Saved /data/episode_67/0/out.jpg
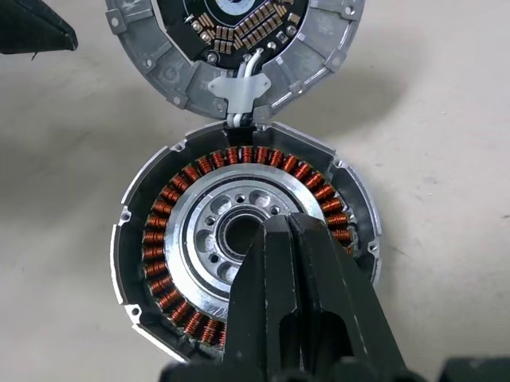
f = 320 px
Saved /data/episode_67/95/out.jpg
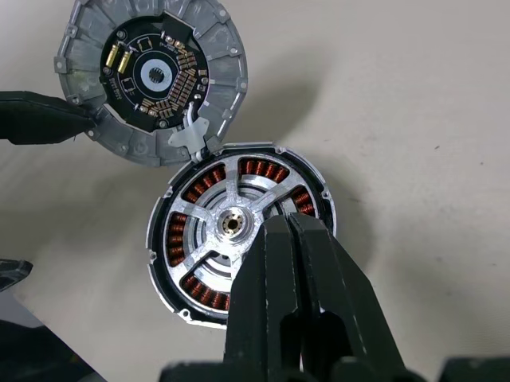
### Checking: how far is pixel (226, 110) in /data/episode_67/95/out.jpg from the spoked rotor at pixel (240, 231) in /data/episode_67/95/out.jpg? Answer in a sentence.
The distance of pixel (226, 110) in /data/episode_67/95/out.jpg from the spoked rotor at pixel (240, 231) in /data/episode_67/95/out.jpg is about 0.073 m.

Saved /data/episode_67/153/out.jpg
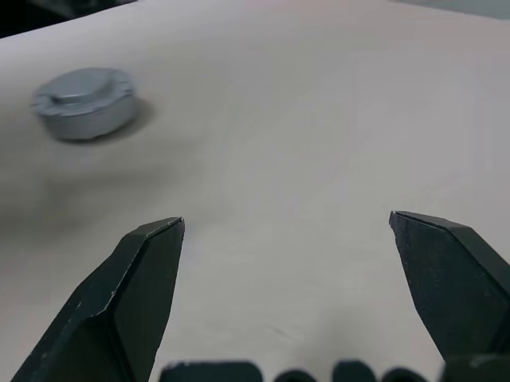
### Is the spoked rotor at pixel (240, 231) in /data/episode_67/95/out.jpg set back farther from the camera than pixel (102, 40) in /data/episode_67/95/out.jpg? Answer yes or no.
No

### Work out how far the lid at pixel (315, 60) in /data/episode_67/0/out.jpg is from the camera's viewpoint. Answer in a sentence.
The lid at pixel (315, 60) in /data/episode_67/0/out.jpg has a depth from the camera of 0.126 m.

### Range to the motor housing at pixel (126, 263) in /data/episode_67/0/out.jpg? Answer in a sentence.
From where the picture was taken, the motor housing at pixel (126, 263) in /data/episode_67/0/out.jpg is about 0.121 m away.

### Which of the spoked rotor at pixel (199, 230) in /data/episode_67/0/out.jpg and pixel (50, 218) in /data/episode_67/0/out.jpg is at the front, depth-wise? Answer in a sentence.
Checking the spoked rotor at pixel (199, 230) in /data/episode_67/0/out.jpg against pixel (50, 218) in /data/episode_67/0/out.jpg, the one with less depth is the spoked rotor at pixel (199, 230) in /data/episode_67/0/out.jpg.

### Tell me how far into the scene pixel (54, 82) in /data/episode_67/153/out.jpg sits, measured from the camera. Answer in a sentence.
The camera sees pixel (54, 82) in /data/episode_67/153/out.jpg at a depth of 0.303 m.

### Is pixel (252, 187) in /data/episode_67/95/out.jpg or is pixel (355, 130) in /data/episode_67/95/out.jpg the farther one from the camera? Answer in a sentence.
Looking at pixel (252, 187) in /data/episode_67/95/out.jpg and pixel (355, 130) in /data/episode_67/95/out.jpg, the one further back is pixel (355, 130) in /data/episode_67/95/out.jpg.

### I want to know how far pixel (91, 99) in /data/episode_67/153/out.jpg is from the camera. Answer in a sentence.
The range from the camera to pixel (91, 99) in /data/episode_67/153/out.jpg is 0.288 m.

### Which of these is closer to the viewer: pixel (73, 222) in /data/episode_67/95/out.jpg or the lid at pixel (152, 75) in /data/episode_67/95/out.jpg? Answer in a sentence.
Of the lid at pixel (152, 75) in /data/episode_67/95/out.jpg and pixel (73, 222) in /data/episode_67/95/out.jpg, the one nearer the lens is the lid at pixel (152, 75) in /data/episode_67/95/out.jpg.

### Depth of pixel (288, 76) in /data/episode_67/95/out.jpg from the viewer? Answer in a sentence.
By my estimate, pixel (288, 76) in /data/episode_67/95/out.jpg is 0.229 m from the camera.

